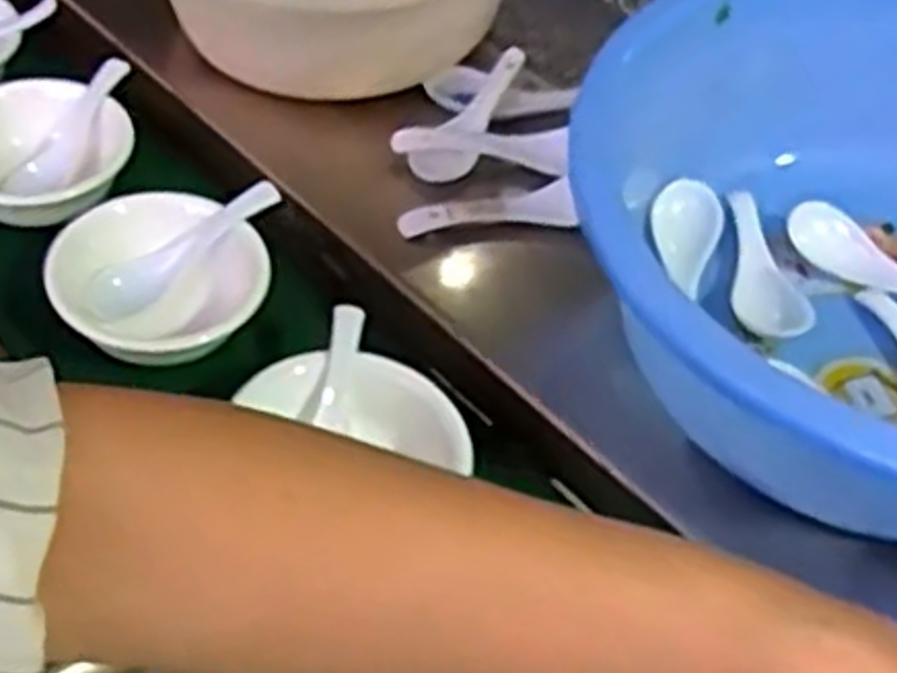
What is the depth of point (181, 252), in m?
0.624
